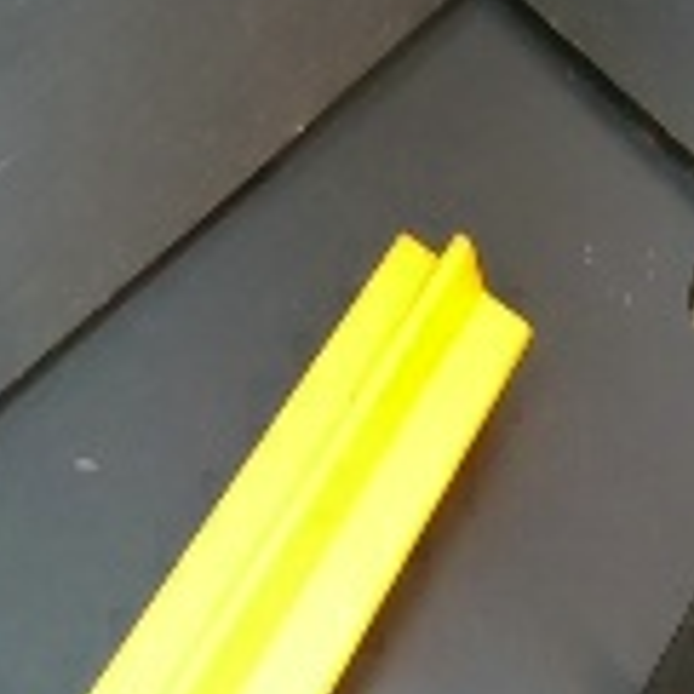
Point column 553, row 329 sits 0.327 meters from the camera.
From the lens, point column 622, row 2 is about 0.354 meters away.
Point column 54, row 146 has a depth from the camera of 0.330 meters.
Looking through the camera, point column 467, row 111 is about 0.373 meters away.
